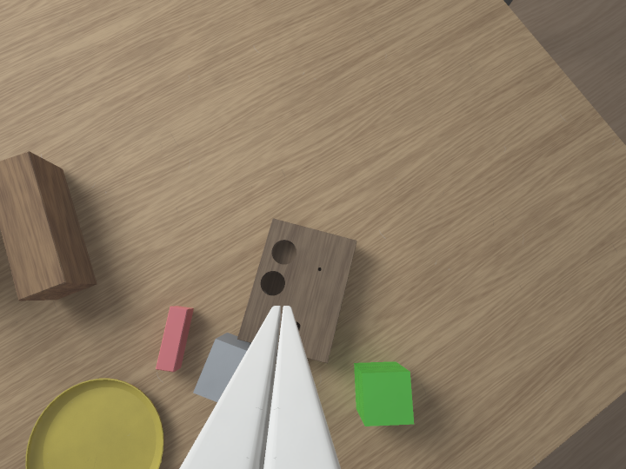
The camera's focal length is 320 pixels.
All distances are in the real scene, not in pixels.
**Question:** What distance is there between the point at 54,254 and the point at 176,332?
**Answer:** 138 millimetres

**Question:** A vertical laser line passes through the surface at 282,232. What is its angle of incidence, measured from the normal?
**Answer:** 0 deg

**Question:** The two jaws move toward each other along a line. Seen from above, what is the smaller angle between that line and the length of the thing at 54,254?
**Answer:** 67 deg

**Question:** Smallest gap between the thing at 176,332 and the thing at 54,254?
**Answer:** 92 millimetres

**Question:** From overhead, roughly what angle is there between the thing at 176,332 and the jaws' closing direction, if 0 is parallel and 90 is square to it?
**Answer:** 82 deg

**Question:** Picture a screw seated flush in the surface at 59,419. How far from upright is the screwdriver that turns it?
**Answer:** 1 deg

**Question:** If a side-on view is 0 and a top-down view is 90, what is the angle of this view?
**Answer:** 79 deg

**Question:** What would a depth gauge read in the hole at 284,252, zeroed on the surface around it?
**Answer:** 13 millimetres

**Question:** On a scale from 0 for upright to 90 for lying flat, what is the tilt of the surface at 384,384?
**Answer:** 90 deg

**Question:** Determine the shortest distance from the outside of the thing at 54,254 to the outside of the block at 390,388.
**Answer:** 296 millimetres

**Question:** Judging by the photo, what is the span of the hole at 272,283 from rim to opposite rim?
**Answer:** 26 millimetres

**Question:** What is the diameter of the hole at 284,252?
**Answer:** 27 millimetres

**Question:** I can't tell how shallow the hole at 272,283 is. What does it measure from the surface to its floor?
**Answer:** 23 millimetres

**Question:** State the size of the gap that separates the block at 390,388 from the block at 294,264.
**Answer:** 31 millimetres

